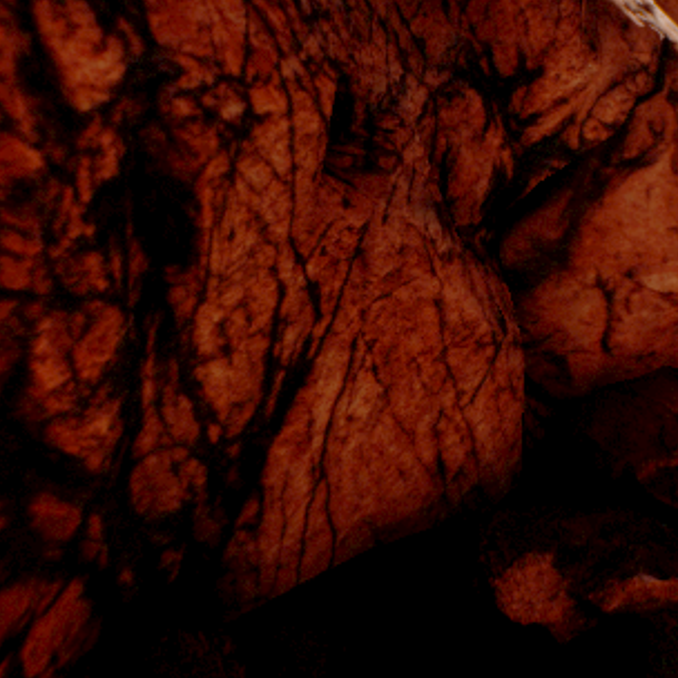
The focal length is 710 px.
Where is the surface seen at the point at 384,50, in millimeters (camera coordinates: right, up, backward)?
(943, 5709, -13712)

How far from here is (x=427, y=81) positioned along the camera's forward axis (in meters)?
14.9

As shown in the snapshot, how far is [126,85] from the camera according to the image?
7.46 m

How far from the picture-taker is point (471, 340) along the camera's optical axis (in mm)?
15132

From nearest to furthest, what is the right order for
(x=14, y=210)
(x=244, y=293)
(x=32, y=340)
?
(x=14, y=210) < (x=32, y=340) < (x=244, y=293)

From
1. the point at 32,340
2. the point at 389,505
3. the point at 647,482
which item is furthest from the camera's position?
the point at 647,482

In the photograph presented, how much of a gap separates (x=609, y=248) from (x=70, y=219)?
54.2 feet

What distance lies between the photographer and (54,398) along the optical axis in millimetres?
7834

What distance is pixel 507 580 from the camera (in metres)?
13.1

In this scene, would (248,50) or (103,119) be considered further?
(248,50)

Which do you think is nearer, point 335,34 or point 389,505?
point 335,34

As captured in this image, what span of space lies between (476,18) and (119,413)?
478 inches

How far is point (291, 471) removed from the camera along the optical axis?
12970 mm

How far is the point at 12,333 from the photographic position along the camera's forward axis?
285 inches

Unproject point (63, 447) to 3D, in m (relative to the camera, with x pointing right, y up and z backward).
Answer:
(-2.80, -1.09, -8.23)

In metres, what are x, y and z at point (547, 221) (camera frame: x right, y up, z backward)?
(5.95, 3.33, -19.36)

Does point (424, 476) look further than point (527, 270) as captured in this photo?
No

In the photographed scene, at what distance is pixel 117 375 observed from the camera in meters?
8.43

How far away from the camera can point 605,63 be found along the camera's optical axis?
16.6 metres

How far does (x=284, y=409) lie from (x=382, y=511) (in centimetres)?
386

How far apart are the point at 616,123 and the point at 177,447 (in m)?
14.0

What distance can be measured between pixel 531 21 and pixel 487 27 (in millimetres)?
1036

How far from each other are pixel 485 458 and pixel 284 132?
9615mm
